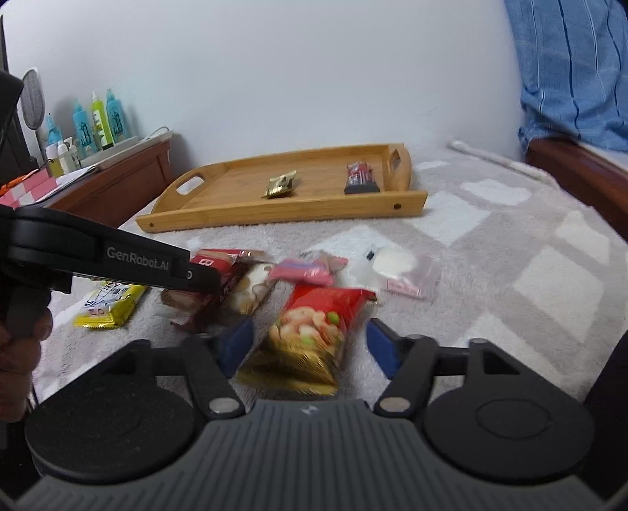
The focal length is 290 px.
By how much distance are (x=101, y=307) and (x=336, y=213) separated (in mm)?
260

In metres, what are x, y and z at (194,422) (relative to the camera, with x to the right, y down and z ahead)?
(-0.024, 0.036, 0.050)

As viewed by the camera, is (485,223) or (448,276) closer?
(448,276)

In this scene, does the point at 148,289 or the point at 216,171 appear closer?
the point at 148,289

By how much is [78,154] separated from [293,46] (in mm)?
632

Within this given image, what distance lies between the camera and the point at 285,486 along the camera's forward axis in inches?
1.40

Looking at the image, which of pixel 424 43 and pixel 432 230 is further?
pixel 424 43

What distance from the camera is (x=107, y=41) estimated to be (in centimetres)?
59.2

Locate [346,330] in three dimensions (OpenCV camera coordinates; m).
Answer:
(0.018, 0.040, 0.143)

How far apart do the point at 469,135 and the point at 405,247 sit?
56.9cm

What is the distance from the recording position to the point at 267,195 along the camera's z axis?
0.369m

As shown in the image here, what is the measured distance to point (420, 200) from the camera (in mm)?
279

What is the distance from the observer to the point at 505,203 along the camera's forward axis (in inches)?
11.67

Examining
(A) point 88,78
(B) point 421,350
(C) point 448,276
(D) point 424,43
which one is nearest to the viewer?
(B) point 421,350

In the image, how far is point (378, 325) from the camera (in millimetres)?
119

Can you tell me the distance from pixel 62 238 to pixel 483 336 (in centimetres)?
23.0

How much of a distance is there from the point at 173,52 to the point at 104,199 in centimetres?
46.4

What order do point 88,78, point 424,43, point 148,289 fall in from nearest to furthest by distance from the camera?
point 148,289 → point 424,43 → point 88,78

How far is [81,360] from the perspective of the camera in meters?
0.202

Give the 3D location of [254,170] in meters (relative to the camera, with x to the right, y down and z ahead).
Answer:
(-0.104, -0.148, 0.522)

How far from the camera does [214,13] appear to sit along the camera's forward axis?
549mm

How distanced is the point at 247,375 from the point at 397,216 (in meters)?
0.228

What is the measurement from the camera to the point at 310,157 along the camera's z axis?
524 millimetres
